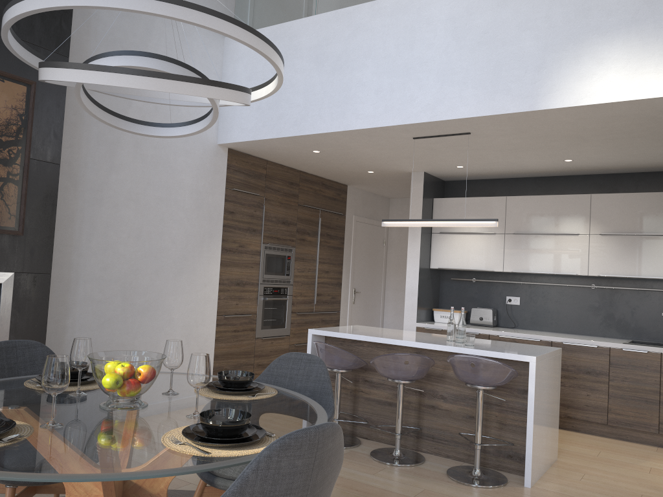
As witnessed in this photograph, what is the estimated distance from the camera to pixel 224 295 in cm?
565

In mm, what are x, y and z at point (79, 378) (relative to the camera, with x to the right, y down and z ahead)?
(-993, 514, 2262)

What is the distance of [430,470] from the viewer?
156 inches

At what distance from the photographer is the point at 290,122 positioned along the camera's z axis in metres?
5.05

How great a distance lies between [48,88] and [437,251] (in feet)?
13.7

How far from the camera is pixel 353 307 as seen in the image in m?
7.72

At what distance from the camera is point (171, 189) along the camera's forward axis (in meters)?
5.06

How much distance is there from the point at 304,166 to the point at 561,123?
9.77 feet

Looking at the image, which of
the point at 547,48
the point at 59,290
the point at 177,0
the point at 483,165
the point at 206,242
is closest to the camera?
the point at 177,0

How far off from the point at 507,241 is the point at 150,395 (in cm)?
455

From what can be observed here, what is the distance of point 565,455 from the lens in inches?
178

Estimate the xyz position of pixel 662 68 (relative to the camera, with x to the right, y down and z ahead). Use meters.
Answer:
(2.01, -1.10, 3.49)

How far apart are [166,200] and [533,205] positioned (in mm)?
3621

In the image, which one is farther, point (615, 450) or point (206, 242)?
point (206, 242)

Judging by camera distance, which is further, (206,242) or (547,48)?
(206,242)

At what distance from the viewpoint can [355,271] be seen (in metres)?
7.74

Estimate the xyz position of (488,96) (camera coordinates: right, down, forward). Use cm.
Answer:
(111, -108, 408)

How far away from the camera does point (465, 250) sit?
20.5ft

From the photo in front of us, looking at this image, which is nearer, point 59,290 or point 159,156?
point 59,290

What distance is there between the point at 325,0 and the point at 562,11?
210 cm

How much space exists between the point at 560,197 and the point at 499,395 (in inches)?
99.8

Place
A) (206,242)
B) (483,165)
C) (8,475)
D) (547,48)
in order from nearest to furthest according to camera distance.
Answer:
1. (8,475)
2. (547,48)
3. (206,242)
4. (483,165)

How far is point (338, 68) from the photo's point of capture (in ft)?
15.8
